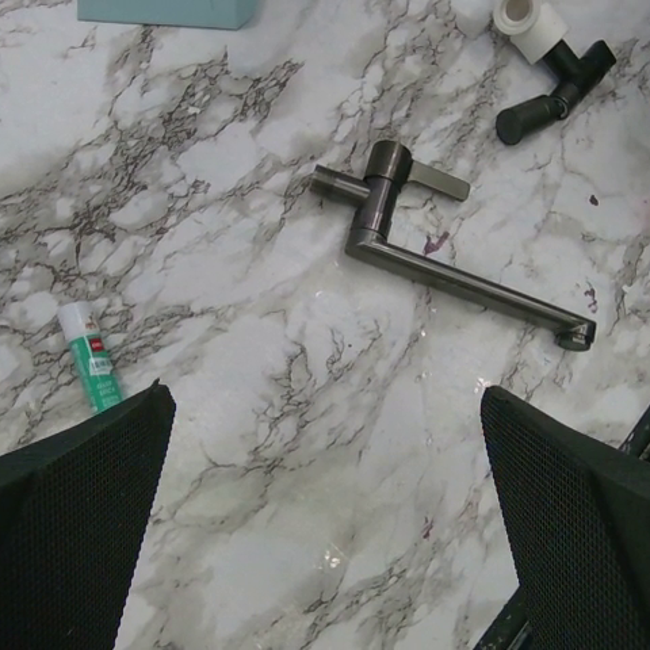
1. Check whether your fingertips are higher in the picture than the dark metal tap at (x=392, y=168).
No
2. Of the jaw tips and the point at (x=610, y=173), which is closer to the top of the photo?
The point at (x=610, y=173)
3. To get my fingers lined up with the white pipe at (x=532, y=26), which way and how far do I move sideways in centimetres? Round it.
15 centimeters right
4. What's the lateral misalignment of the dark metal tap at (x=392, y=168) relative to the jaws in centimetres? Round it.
4 centimeters right
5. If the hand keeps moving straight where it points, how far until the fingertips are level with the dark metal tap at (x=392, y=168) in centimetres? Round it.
Roughly 24 centimeters
